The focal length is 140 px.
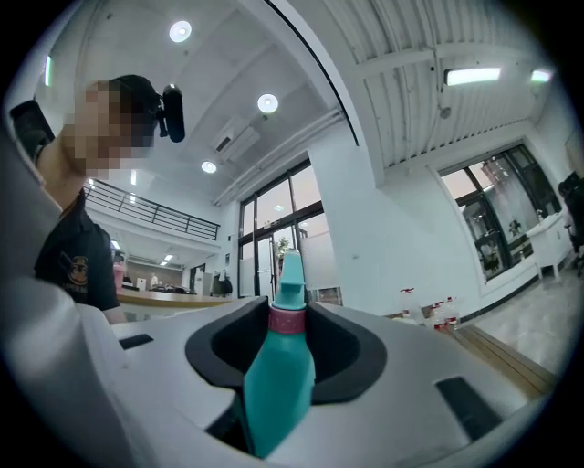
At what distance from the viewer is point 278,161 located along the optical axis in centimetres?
415.9

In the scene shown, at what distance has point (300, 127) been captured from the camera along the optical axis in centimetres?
354.4

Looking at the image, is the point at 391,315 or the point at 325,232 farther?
the point at 325,232

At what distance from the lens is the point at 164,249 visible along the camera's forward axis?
14.356ft

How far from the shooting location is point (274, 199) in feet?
14.615

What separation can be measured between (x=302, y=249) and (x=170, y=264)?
6.826 metres

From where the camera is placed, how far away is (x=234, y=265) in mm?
4486

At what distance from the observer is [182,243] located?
13.967 ft

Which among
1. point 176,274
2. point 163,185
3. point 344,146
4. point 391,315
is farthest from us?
point 176,274

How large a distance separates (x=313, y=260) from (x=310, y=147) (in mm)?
3182

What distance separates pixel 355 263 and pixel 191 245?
5.274 meters

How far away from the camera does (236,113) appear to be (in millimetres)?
2949

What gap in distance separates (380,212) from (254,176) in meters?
4.157

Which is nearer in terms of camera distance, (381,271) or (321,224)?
(381,271)

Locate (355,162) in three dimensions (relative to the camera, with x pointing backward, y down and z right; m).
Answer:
(-2.696, -1.551, 1.458)

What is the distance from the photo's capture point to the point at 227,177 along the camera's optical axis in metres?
4.966

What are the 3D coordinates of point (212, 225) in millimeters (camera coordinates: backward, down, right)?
(-5309, -291, -3222)

